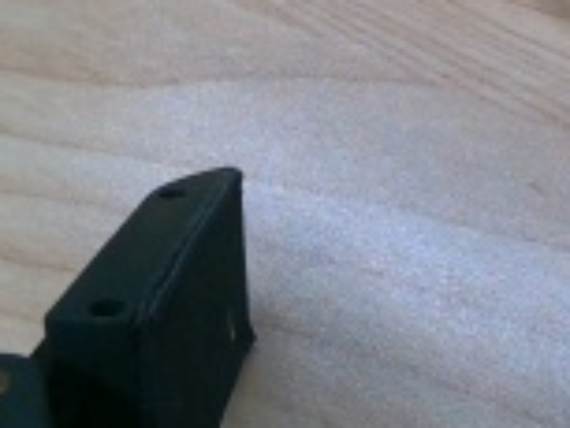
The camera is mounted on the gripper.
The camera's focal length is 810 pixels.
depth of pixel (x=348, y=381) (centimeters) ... 10
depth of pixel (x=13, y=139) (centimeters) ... 13
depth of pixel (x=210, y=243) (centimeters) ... 8
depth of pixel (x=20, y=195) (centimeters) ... 12
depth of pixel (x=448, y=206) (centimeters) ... 11
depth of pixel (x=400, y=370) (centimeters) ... 10
